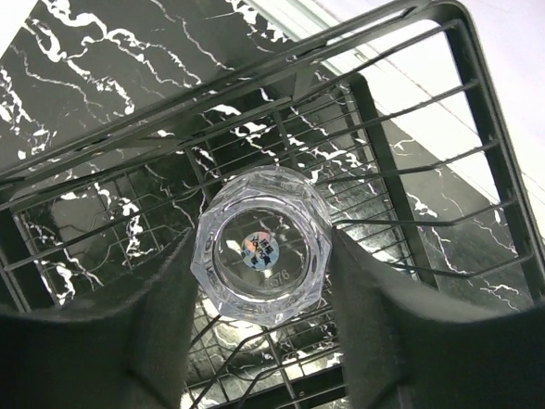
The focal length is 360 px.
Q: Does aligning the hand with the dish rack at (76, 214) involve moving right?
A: No.
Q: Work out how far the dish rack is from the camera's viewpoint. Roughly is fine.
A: 40cm.
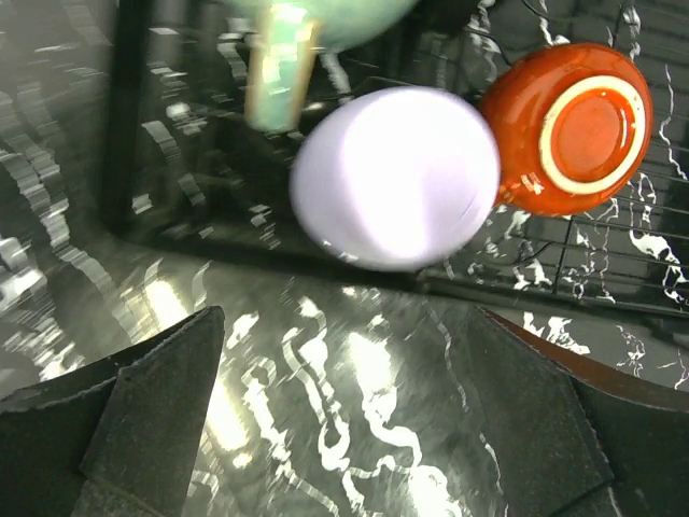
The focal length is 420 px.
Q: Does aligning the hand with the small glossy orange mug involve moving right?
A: Yes.
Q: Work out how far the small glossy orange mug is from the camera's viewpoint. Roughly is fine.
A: 18cm.
